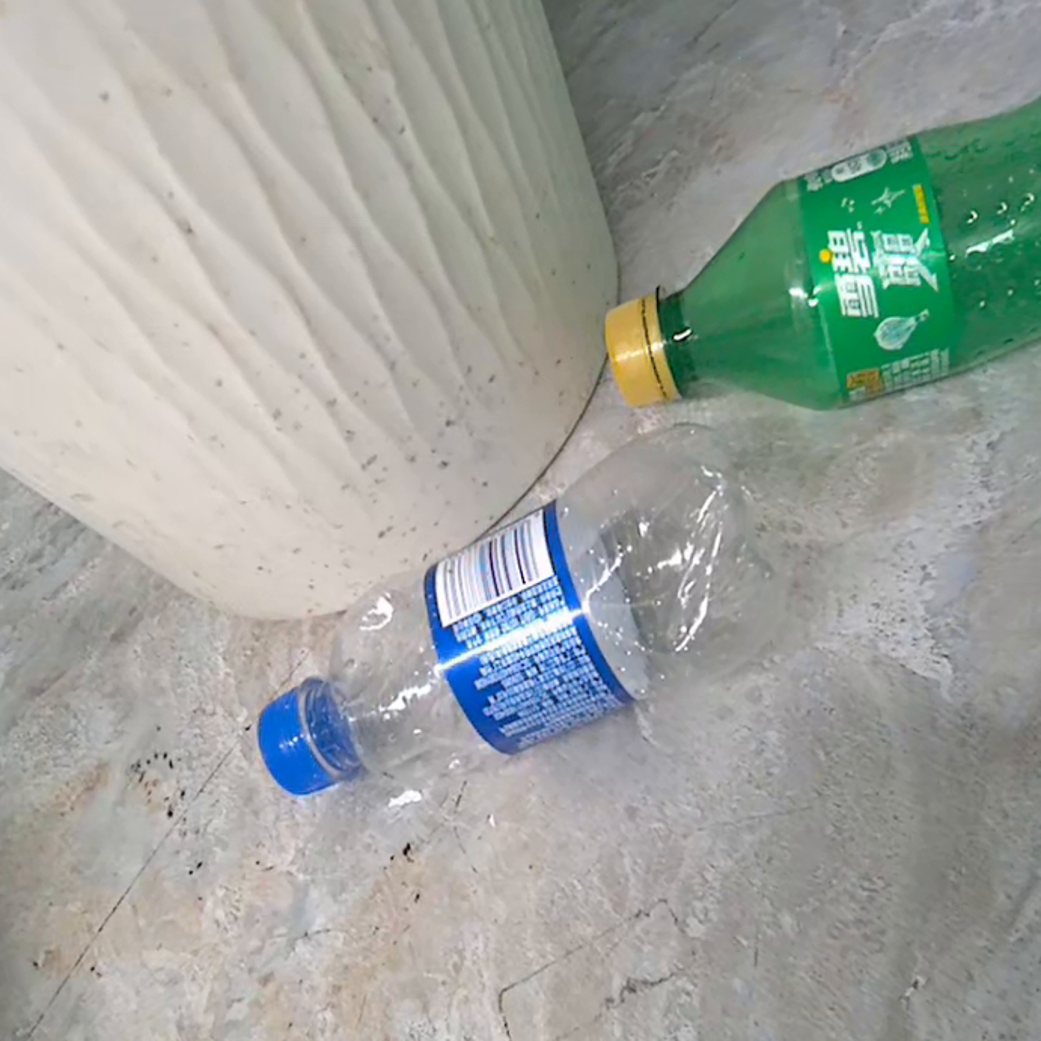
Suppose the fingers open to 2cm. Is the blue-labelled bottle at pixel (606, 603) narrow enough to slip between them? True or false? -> false
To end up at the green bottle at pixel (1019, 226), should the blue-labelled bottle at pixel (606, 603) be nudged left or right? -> right
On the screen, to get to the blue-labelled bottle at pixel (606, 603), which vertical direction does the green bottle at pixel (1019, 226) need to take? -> down
